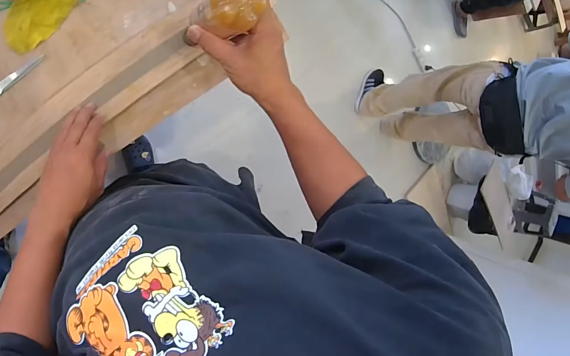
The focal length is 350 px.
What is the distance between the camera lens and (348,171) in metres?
0.407

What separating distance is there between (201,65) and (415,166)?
172.6 cm

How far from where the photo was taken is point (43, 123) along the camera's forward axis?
38.6 centimetres

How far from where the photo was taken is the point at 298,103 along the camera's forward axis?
39.2 cm

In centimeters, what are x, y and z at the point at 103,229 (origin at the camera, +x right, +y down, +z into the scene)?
(-17.8, 5.6, 30.8)

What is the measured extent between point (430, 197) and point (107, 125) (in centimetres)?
192.0

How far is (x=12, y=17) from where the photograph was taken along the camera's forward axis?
34.3cm

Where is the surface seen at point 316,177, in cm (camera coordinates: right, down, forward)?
(3.6, -0.1, 40.1)

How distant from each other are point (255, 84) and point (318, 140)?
9.6 centimetres

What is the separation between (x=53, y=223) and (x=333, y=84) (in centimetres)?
146.5

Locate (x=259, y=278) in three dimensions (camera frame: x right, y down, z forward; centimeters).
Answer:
(-1.8, 7.8, 26.1)

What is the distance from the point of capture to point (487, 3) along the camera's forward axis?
6.012 feet

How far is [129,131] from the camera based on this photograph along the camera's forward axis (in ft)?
1.554

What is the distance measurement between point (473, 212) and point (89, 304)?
7.328 ft

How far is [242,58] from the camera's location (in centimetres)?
36.2

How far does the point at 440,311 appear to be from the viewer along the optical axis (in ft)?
0.683

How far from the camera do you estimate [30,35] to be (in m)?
0.363

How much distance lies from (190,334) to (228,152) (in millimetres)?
1175
